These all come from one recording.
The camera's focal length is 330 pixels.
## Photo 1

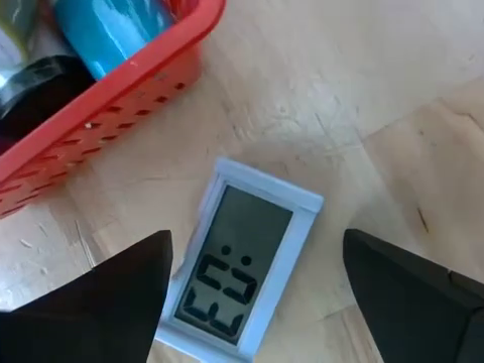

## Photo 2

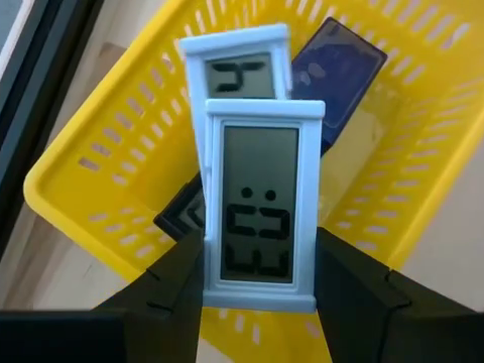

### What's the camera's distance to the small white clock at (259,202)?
9.0cm

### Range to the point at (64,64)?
15.4cm

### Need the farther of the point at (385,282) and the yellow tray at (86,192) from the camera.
The yellow tray at (86,192)

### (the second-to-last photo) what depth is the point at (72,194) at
10.7cm

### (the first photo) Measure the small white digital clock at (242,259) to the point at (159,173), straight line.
3.9cm

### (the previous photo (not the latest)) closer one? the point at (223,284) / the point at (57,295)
The point at (57,295)

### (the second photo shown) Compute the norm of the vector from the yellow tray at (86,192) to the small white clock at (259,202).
6.3cm

